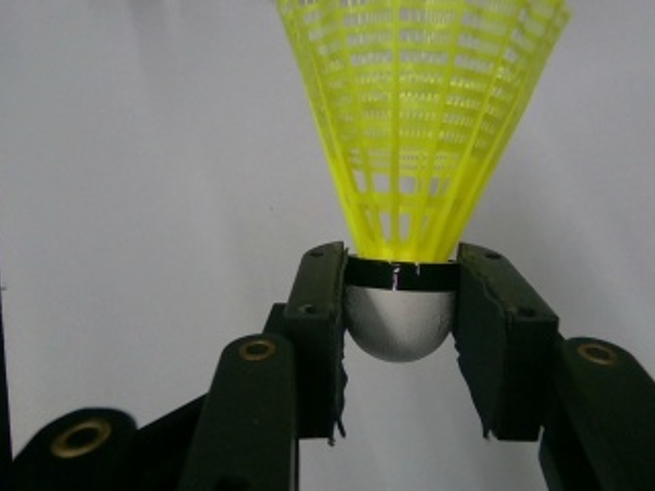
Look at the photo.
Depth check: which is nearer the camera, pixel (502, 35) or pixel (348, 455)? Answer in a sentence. Pixel (502, 35) is in front.
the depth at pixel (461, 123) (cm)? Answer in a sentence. Pixel (461, 123) sits about 7.2 cm away.
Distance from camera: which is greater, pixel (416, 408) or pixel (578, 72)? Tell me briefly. Pixel (578, 72), by depth.
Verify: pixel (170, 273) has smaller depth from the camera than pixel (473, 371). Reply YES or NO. NO.
